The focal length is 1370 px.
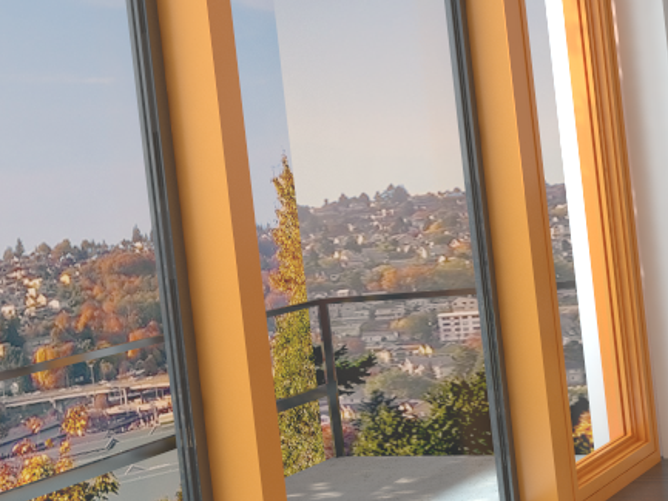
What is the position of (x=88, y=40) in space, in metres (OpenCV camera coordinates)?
(-0.63, -0.54, 3.54)

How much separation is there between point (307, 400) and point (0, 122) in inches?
57.3

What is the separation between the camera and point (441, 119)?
17.1 ft

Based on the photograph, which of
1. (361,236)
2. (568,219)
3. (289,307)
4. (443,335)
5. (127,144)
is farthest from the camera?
(568,219)

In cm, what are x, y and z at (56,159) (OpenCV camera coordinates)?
(-68, -23, 341)

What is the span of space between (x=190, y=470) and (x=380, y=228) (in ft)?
4.34

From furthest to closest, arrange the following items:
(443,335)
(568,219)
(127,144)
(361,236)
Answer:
(568,219), (443,335), (361,236), (127,144)

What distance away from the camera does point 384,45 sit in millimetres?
4868

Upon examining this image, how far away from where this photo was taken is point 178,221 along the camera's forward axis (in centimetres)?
374

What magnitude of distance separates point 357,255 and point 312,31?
29.8 inches

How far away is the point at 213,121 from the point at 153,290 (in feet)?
1.58

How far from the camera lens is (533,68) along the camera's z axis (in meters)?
5.77

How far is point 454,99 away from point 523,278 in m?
0.76

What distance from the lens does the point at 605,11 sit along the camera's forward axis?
6301 mm

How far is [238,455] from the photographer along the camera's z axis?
3.73 metres

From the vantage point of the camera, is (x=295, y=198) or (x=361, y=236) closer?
(x=295, y=198)

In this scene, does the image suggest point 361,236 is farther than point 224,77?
Yes

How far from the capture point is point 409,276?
4894 mm

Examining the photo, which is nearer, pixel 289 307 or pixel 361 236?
pixel 289 307

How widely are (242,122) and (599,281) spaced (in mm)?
2926

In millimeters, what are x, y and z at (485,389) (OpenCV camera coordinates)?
(592, 542, 5342)

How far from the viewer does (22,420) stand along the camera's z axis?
325 centimetres

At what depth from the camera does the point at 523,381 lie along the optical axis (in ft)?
17.8
